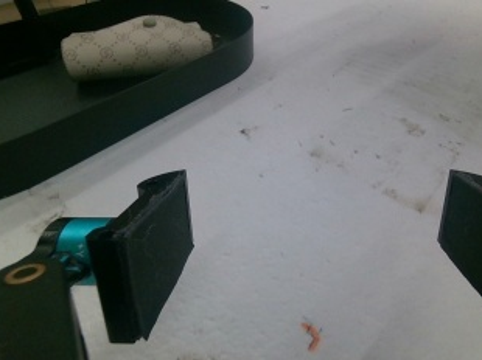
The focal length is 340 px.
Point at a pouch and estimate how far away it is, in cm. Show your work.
Location: (139, 47)
Edge pixels: (66, 68), (206, 32)
Span in the image = √((206 − 66)² + (68 − 32)²) = 145 px
Physical span ≈ 10.7 cm
Distance = focal length × physical span ÷ span in the image = 340 × 10.7 ÷ 145 = 25.1 cm
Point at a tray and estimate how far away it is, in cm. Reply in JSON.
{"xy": [114, 109], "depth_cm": 20.3}
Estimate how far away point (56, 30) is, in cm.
28.4
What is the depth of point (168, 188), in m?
0.09
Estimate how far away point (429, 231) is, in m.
0.17
